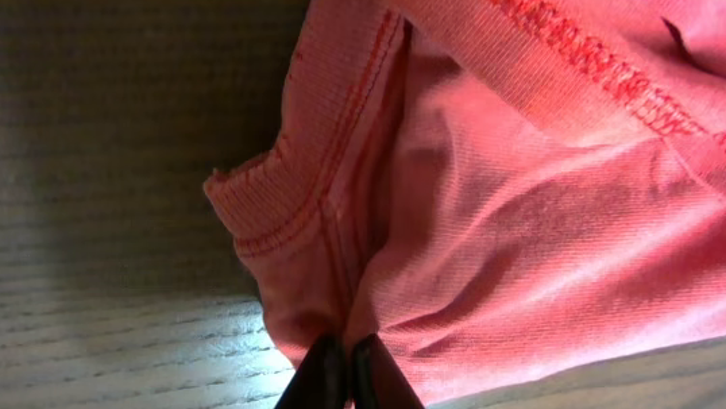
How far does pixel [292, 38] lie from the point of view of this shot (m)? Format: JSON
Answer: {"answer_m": 0.089}
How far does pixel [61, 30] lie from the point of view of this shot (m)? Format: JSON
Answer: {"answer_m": 0.078}
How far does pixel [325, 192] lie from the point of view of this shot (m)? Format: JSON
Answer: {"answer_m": 0.096}
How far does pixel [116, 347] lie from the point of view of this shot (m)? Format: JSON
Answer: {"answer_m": 0.099}
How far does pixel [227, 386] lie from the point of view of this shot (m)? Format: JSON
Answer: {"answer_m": 0.109}
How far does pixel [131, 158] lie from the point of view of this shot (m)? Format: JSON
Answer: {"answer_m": 0.088}
